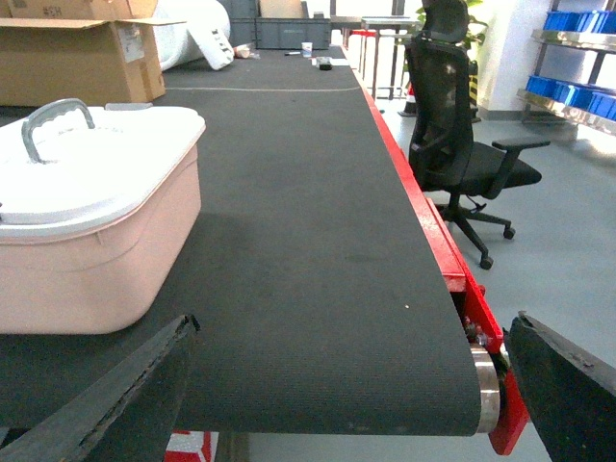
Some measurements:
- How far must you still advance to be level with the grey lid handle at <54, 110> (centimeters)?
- 33.5 cm.
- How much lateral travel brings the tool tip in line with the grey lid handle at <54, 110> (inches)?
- 11.2 in left.
